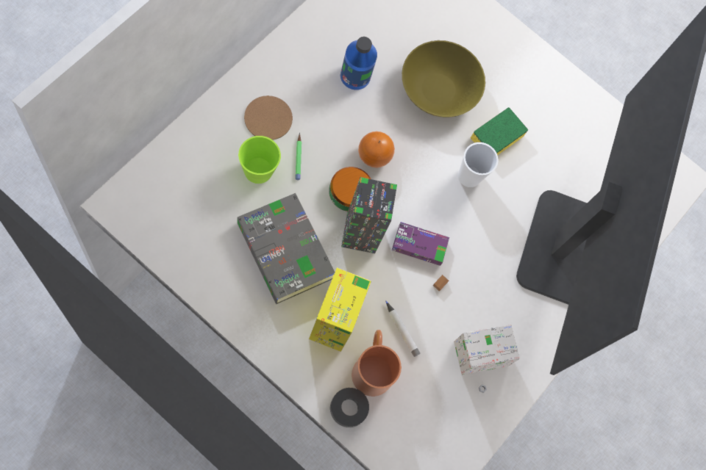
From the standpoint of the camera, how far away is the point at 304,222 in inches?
71.88

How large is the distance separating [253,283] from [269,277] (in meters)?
0.046

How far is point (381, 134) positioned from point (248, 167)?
270 mm

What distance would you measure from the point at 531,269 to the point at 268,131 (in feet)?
1.935

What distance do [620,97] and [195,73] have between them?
1575 millimetres

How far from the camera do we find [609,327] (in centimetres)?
144.7

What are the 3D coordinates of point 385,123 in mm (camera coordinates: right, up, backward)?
(67, 230, -1954)

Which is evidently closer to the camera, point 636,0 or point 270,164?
point 270,164

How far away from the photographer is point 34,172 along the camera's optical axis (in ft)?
8.746

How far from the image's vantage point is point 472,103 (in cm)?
195.4

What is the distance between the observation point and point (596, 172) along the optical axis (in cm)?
197.9

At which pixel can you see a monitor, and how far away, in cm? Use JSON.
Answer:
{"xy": [616, 211], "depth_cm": 164.5}

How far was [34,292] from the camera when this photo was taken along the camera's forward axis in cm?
256.0

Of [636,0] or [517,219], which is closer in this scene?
[517,219]

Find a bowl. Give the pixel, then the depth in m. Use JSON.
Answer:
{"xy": [443, 78], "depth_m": 1.999}

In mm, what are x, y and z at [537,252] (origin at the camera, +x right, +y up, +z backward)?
(367, -36, -1894)

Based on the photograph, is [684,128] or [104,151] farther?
[104,151]

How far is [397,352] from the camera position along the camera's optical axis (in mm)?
1805

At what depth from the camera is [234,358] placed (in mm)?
2573
